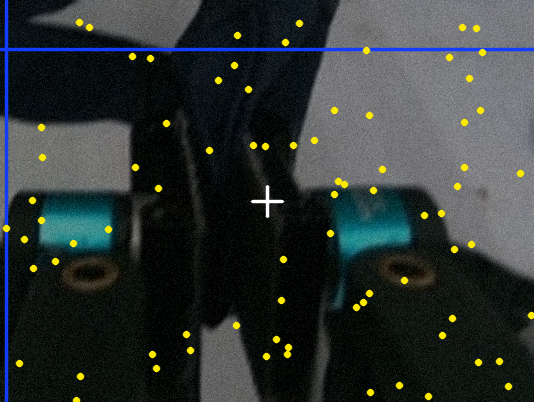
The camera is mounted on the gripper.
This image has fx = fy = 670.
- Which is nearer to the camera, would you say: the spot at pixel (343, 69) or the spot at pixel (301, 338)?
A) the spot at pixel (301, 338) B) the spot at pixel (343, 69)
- A) the spot at pixel (301, 338)
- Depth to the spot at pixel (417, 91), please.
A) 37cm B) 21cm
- A) 37cm
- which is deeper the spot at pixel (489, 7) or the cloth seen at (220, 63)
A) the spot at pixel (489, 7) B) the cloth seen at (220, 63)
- A) the spot at pixel (489, 7)
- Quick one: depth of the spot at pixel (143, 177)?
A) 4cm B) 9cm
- B) 9cm
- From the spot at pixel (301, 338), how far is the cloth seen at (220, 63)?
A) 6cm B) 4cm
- B) 4cm
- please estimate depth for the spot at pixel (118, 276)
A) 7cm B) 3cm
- A) 7cm
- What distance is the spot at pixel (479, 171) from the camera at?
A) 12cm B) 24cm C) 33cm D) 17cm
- C) 33cm
